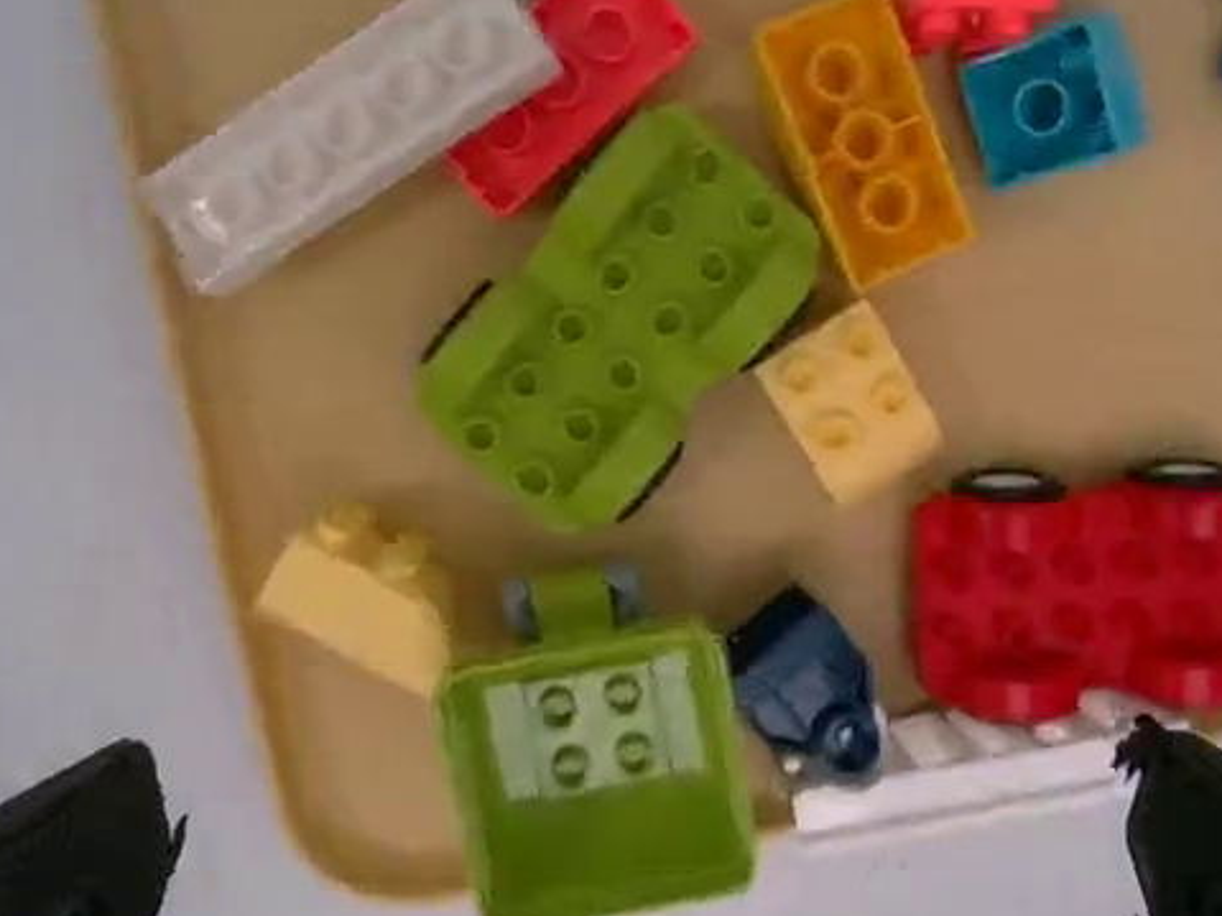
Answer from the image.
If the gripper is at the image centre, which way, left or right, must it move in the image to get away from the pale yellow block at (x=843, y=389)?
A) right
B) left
B
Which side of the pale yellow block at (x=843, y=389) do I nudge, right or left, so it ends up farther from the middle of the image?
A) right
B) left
B
